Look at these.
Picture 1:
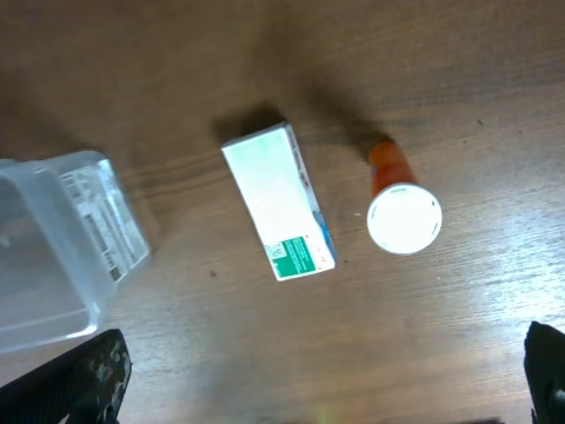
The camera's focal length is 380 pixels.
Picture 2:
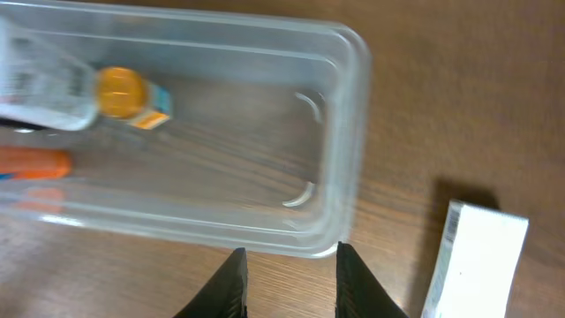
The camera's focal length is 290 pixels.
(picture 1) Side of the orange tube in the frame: right.
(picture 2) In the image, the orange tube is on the left.
